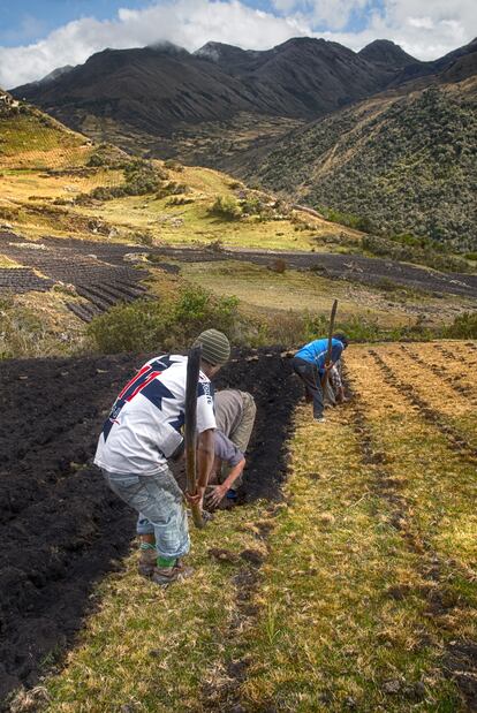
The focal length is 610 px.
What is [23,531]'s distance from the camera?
6.08m

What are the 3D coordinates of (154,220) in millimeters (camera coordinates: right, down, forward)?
(-8868, -14433, 64312)

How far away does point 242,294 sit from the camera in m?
35.1

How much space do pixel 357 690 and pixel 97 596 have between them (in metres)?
2.28

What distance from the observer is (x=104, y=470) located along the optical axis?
4395 mm

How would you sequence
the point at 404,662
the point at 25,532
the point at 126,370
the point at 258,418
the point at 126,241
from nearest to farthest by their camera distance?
the point at 404,662
the point at 25,532
the point at 258,418
the point at 126,370
the point at 126,241

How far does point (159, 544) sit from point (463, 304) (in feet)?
120

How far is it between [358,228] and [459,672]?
68.2 m

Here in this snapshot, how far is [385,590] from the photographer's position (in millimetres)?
4891

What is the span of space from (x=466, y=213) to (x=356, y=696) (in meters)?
72.7

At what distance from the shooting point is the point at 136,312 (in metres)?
19.3

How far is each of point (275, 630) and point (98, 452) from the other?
1.85 meters

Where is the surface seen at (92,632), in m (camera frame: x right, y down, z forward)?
(-1.09, 2.08, 4.55)

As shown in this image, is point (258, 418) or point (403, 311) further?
point (403, 311)

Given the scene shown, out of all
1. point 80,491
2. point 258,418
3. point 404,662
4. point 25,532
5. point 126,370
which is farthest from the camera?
point 126,370

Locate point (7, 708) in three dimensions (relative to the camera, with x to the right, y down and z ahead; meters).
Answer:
(-1.43, 2.18, 3.75)

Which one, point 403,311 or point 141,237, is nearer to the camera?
point 403,311

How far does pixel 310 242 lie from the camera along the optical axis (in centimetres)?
5981

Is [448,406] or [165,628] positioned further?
[448,406]

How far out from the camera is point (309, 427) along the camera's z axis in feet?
33.9

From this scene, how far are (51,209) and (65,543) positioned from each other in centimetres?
5994

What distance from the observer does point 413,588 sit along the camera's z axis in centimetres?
489

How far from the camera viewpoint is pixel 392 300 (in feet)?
123
